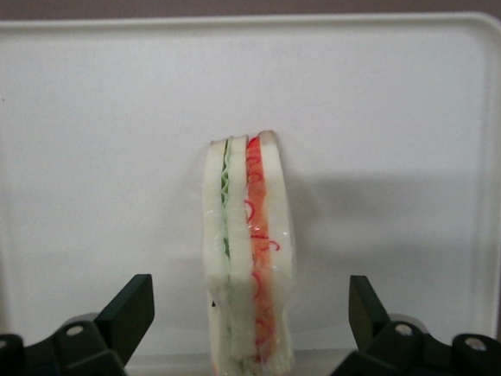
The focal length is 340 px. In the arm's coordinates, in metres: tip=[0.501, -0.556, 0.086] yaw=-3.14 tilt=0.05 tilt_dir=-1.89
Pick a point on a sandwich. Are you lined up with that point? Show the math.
Sandwich: at (248, 245)
Spot straight below the gripper: (254, 275)
Gap right in the image ≈ -0.004 m
Gap up in the image ≈ 0.012 m
Image right, in the arm's axes = (cos(yaw), sin(yaw)) = (cos(-3.14), sin(-3.14)) = (-1.000, -0.002)
Image up, in the arm's axes = (-sin(yaw), cos(yaw)) = (0.002, -1.000)
Move = gap right × image right + gap up × image up = -0.004 × (-1.000, -0.002) + 0.012 × (0.002, -1.000) = (0.004, -0.012) m
Goal = tip + move = (0.501, -0.556) + (0.004, -0.012) = (0.505, -0.568) m
Distance to move = √(0.004² + (-0.012)²) = 0.013 m
Lined up (within 0.02 m)? 0.013 < 0.02, so yes
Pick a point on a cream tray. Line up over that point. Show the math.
Cream tray: at (414, 134)
Spot straight below the gripper: (254, 275)
Gap right in the image ≈ 0.111 m
Gap up in the image ≈ 0.069 m
Image right, in the arm's axes = (cos(yaw), sin(yaw)) = (cos(-3.14), sin(-3.14)) = (-1.000, -0.002)
Image up, in the arm's axes = (-sin(yaw), cos(yaw)) = (0.002, -1.000)
Move = gap right × image right + gap up × image up = 0.111 × (-1.000, -0.002) + 0.069 × (0.002, -1.000) = (-0.111, -0.069) m
Goal = tip + move = (0.501, -0.556) + (-0.111, -0.069) = (0.390, -0.625) m
Distance to move = √((-0.111)² + (-0.069)²) = 0.131 m
Lined up to begin with (within 0.02 m)? 0.131 ≥ 0.02, so no
